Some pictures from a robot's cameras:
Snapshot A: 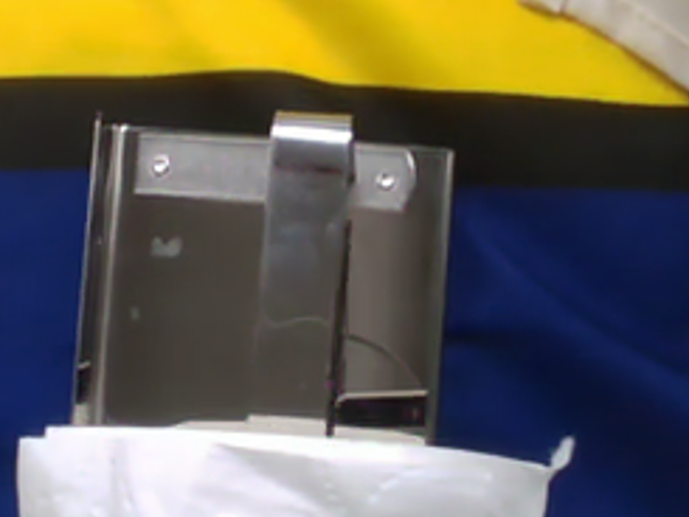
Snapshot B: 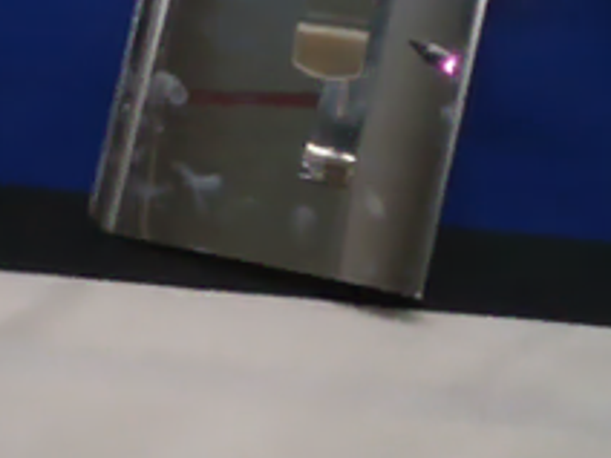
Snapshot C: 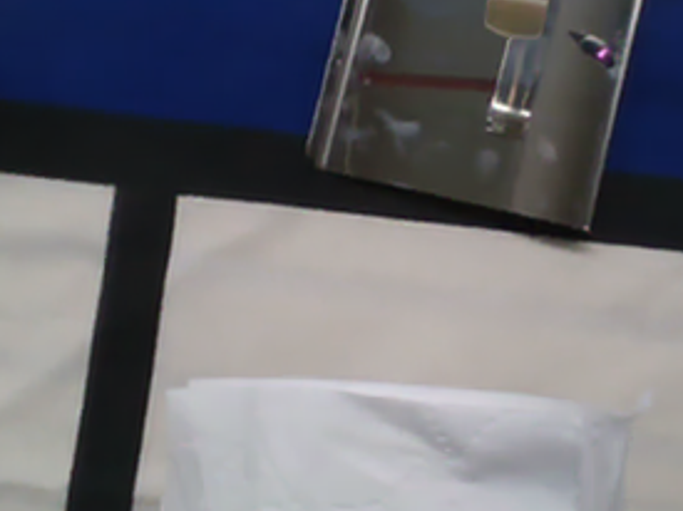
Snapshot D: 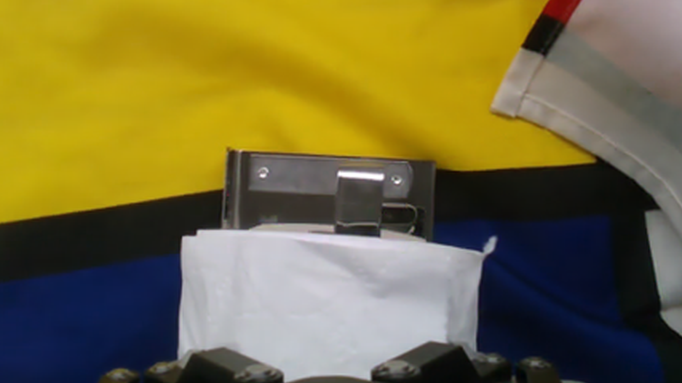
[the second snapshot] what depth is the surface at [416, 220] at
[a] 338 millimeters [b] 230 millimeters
[a]
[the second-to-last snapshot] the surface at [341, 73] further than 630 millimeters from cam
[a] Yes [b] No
[b]
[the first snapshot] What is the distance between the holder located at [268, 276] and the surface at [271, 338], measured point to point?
15 millimeters
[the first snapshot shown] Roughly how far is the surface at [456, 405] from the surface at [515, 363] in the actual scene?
21 millimeters
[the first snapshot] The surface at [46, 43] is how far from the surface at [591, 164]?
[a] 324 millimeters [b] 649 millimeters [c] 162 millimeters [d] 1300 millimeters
[c]
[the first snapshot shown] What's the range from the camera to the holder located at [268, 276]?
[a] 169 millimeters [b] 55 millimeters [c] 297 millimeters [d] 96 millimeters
[c]
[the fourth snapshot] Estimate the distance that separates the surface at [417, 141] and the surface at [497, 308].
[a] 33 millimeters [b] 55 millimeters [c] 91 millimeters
[c]
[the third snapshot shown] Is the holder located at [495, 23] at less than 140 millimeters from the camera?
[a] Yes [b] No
[b]
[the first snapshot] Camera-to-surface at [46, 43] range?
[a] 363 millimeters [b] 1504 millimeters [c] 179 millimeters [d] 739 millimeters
[a]
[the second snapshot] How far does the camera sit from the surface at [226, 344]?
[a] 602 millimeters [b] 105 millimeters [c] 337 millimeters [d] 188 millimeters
[c]
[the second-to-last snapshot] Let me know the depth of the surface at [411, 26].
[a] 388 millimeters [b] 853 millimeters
[a]
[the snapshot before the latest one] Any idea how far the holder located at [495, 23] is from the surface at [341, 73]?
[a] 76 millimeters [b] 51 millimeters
[a]
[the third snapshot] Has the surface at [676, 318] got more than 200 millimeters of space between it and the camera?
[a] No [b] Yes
[b]
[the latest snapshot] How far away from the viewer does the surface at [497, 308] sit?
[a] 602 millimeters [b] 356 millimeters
[b]
